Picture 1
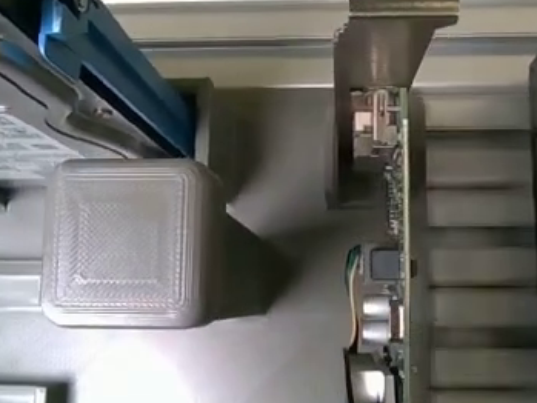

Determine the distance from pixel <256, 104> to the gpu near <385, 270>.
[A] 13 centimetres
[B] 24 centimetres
[A]
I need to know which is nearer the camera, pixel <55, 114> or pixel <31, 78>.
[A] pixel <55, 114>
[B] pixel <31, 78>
[B]
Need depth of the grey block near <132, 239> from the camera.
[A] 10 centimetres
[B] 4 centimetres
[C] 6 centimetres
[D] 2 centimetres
[A]
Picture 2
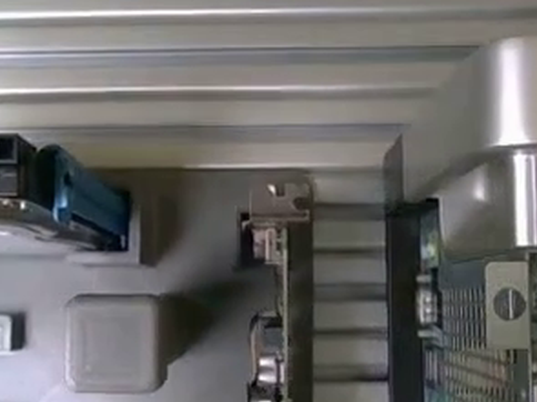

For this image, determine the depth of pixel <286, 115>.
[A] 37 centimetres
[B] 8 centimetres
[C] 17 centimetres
[A]
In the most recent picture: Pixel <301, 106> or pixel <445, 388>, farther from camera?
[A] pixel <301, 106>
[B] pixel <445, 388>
[A]
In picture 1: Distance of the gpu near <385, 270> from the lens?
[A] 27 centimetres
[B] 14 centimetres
[B]
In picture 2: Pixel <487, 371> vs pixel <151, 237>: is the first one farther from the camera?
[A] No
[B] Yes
[A]
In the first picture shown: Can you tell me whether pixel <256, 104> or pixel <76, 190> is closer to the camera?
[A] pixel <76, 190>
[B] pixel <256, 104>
[A]
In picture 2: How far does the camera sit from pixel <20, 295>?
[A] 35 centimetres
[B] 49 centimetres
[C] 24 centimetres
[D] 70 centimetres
[A]
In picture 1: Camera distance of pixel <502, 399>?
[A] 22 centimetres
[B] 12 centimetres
[A]
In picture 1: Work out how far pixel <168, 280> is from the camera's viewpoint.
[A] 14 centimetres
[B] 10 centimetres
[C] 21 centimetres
[B]
